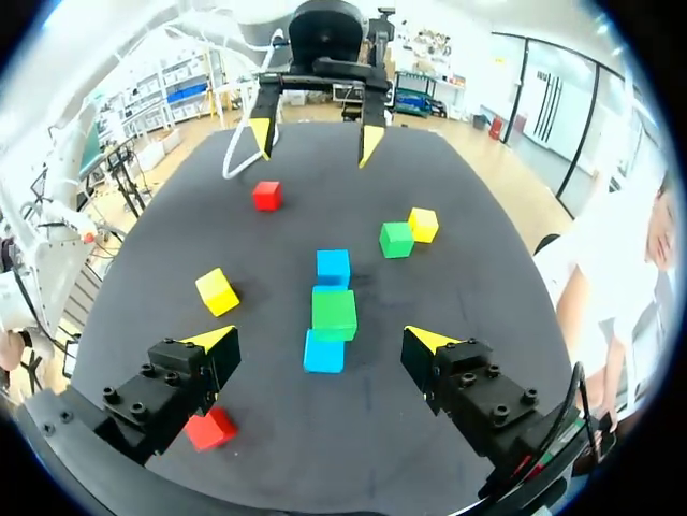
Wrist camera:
- Give me the depth of the yellow cube at x=424, y=225. Answer in a sentence.
- The camera is separated from the yellow cube at x=424, y=225 by 0.25 meters.
- From the camera, how far is the spot at pixel x=411, y=118? Answer in a sentence.
- From the lens, the spot at pixel x=411, y=118 is about 3.05 meters away.
- Identify the one closer to the camera: the spot at pixel x=345, y=102 or the spot at pixel x=186, y=153. Answer in a sentence.
- Weighing the spot at pixel x=345, y=102 against the spot at pixel x=186, y=153 for camera distance, the nearer is the spot at pixel x=186, y=153.
